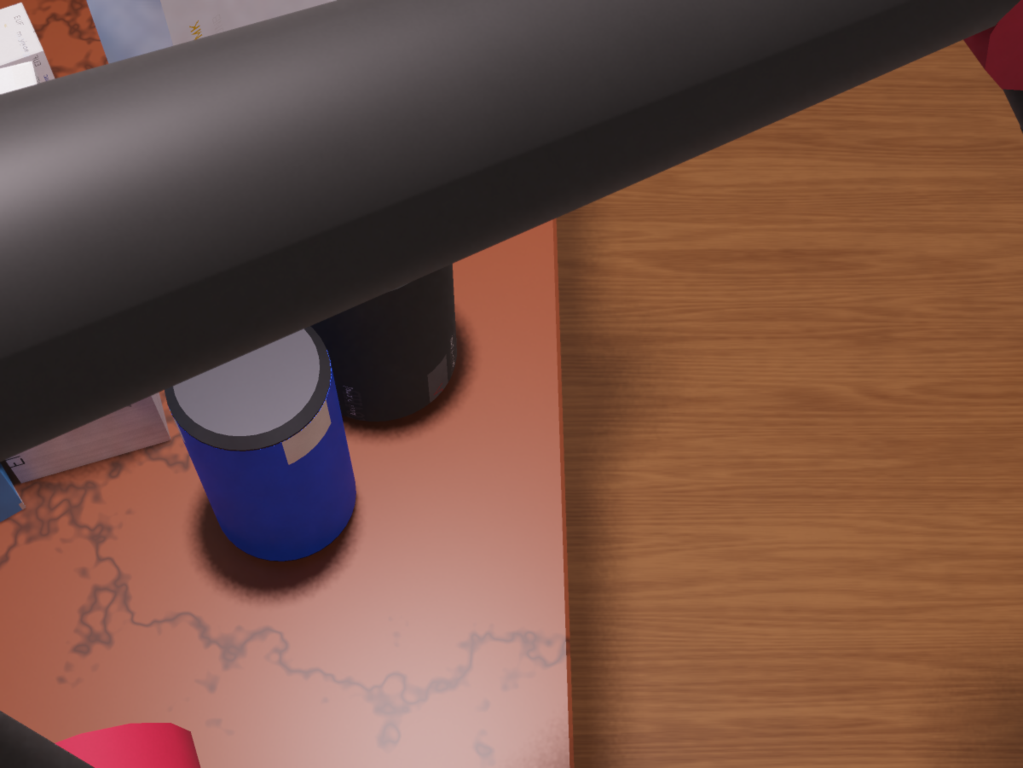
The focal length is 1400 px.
depth at the can at (x=270, y=447) - 54.3 cm
the spot at (x=563, y=13) distance from lens - 28.3 cm
true distance the spot at (x=563, y=13) to the can at (x=270, y=447) - 29.8 cm
estimated 3D distance, the spot at (x=43, y=186) to the spot at (x=37, y=348) - 2.5 cm
spatial distance the spot at (x=297, y=340) to the spot at (x=228, y=119) - 32.7 cm
the spot at (x=55, y=173) depth (from camera) - 21.9 cm
proximity winner the spot at (x=78, y=463) vs the spot at (x=228, y=119) - the spot at (x=228, y=119)
